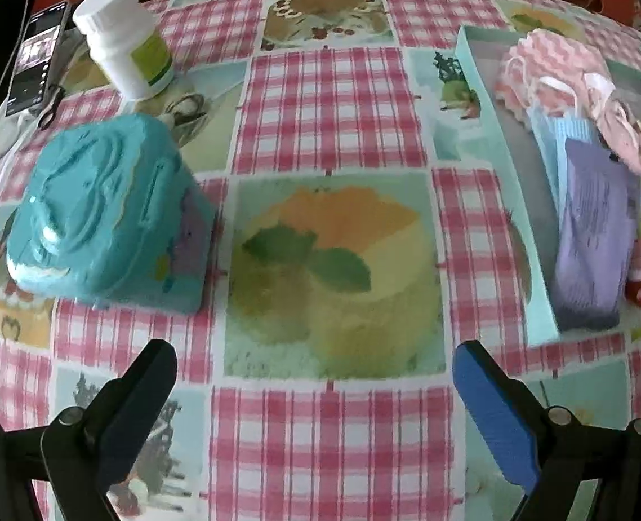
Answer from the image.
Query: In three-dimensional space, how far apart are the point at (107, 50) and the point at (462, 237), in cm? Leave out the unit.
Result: 27.3
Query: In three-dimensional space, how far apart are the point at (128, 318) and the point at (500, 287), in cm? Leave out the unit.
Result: 21.1
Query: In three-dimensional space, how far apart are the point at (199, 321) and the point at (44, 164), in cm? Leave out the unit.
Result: 11.5
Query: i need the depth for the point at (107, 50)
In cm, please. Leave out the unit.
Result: 18.3
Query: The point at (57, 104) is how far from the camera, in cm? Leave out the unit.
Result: 25.8
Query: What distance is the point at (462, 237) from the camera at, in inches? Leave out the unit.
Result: 7.0
